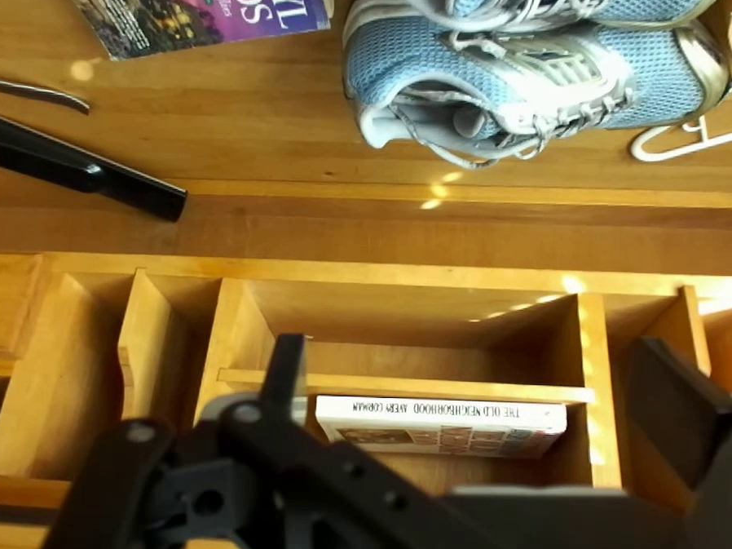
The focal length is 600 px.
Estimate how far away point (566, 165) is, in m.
0.571
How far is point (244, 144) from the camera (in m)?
0.579
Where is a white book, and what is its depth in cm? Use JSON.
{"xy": [392, 425], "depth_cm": 44.4}
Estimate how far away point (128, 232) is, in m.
0.665
